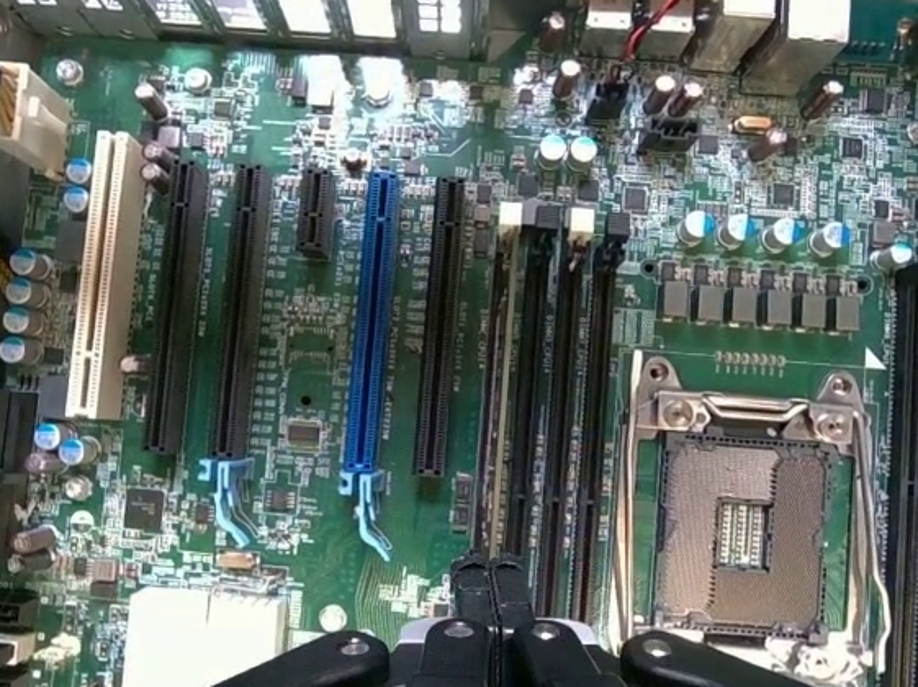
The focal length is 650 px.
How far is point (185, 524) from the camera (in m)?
0.198
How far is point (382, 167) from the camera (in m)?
0.203
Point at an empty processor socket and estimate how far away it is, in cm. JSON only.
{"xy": [740, 525], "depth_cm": 19.2}
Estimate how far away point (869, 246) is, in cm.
19.8
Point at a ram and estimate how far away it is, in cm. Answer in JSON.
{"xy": [498, 391], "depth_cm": 19.6}
